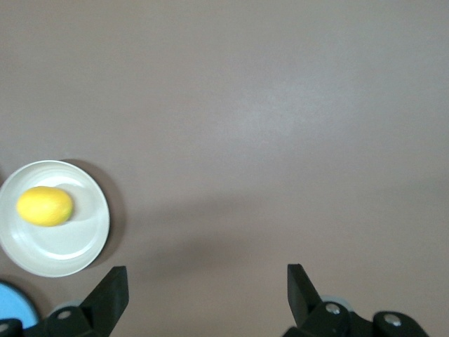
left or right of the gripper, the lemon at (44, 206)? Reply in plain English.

Easy: left.

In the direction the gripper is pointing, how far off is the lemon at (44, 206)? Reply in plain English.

0.255 meters ahead.

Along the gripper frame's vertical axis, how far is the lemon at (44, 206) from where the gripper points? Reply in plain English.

Move the gripper 0.027 meters down.

